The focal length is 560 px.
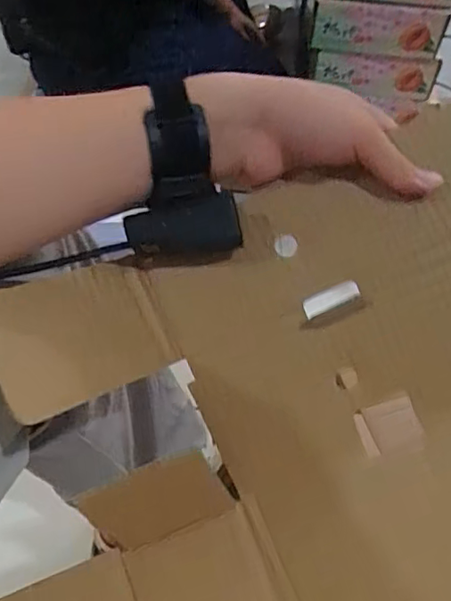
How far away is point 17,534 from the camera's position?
2.645 ft

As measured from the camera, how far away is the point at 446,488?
14.39 inches

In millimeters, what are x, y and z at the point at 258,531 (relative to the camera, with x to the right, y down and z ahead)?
(23, 159, 384)

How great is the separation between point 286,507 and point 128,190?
0.777 ft

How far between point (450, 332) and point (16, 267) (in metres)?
0.282

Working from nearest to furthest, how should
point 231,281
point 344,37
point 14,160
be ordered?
point 14,160
point 231,281
point 344,37

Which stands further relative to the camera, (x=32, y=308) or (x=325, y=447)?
(x=325, y=447)

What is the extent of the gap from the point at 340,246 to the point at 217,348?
0.349ft

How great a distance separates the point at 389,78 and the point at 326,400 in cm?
104.0

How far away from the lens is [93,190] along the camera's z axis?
35.8cm

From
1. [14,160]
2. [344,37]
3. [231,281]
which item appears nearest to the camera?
[14,160]

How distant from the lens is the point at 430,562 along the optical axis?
1.188ft

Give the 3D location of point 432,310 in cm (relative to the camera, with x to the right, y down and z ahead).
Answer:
(13.7, 0.7, 36.5)

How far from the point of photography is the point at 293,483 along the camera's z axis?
15.08 inches

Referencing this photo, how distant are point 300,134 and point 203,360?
16.1cm

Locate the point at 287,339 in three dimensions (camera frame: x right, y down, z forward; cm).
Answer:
(4.2, 2.6, 37.6)

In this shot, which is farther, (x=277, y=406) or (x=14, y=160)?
(x=277, y=406)

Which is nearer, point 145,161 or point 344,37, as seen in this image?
point 145,161

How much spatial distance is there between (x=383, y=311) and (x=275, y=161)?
12.1 centimetres

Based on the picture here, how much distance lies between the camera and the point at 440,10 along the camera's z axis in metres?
1.098

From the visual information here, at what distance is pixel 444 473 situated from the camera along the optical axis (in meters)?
0.366

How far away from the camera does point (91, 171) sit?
1.154 ft

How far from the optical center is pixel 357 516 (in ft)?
1.230
